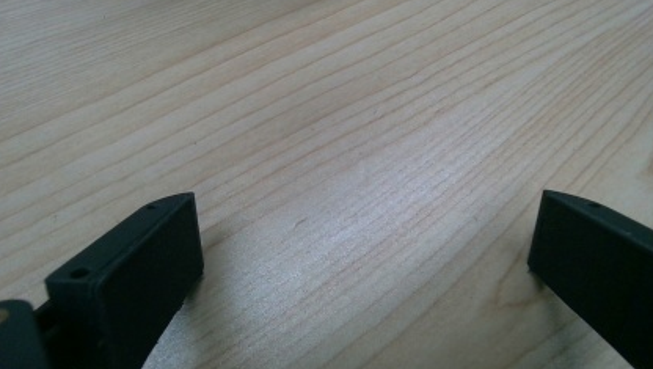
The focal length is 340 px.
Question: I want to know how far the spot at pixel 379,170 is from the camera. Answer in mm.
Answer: 132 mm or so.

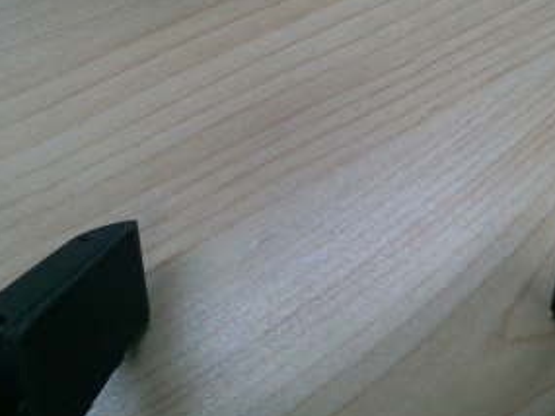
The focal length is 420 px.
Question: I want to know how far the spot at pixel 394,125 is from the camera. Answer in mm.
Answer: 142 mm or so.

